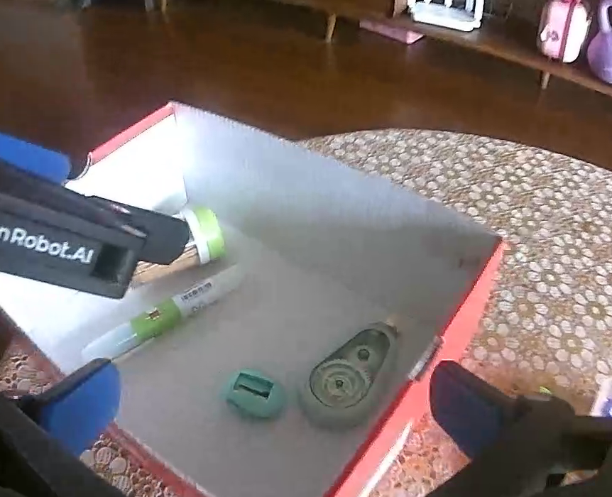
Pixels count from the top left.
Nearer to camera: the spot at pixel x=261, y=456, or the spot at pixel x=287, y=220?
the spot at pixel x=261, y=456

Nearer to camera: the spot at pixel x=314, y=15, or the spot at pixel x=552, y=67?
the spot at pixel x=552, y=67

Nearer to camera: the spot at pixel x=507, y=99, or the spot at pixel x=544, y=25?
the spot at pixel x=544, y=25

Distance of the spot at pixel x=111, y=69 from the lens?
6.1 feet

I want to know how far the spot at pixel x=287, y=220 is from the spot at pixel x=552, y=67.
4.7 feet

